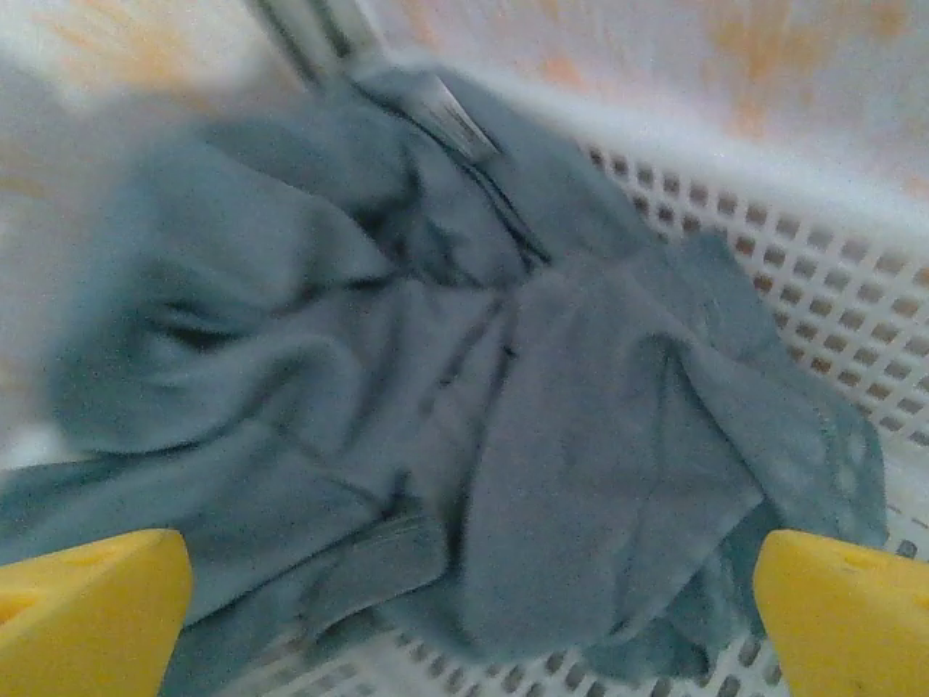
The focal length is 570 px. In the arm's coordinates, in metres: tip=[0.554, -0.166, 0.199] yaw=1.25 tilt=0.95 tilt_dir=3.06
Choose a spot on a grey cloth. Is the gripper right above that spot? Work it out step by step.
Grey cloth: pixel (382, 352)
Spot straight below the gripper: (569, 586)
Gap right in the image ~ -0.067 m
Gap up in the image ~ 0.088 m
Image right, in the arm's axes = (cos(yaw), sin(yaw)) = (cos(1.25), sin(1.25)) = (0.315, 0.949)
Image up, in the arm's axes = (-sin(yaw), cos(yaw)) = (-0.949, 0.315)
Move = gap right * image right + gap up * image up = -0.067 * (0.315, 0.949) + 0.088 * (-0.949, 0.315) = (-0.105, -0.036) m
New position = tip + move = (0.554, -0.166) + (-0.105, -0.036) = (0.449, -0.202) m
Distance to move = sqrt((-0.105)**2 + (-0.036)**2) = 0.111 m
Lined up (within 0.02 m)? 0.111 >= 0.02, so no
